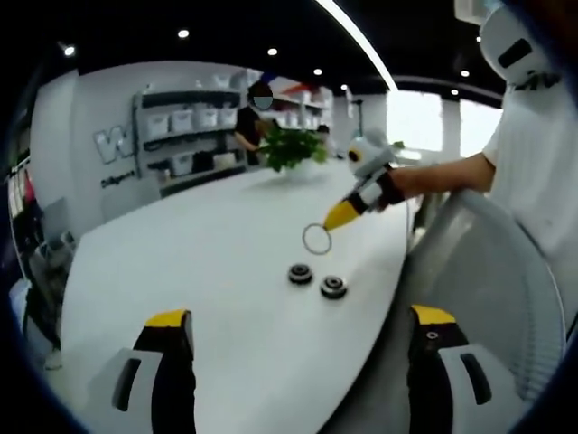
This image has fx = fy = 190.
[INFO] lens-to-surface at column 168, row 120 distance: 159.5 centimetres
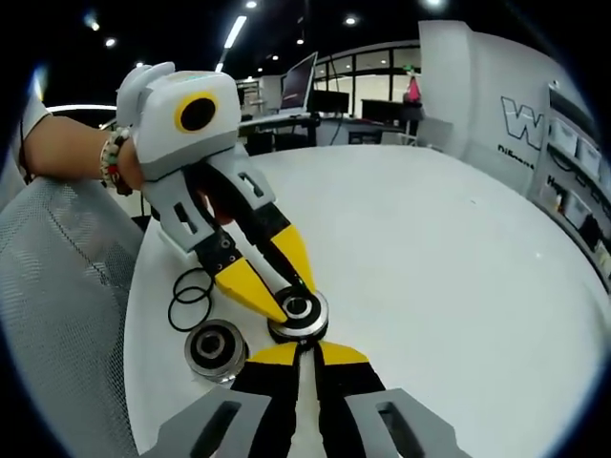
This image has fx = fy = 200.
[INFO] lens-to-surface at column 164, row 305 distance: 14.1 centimetres
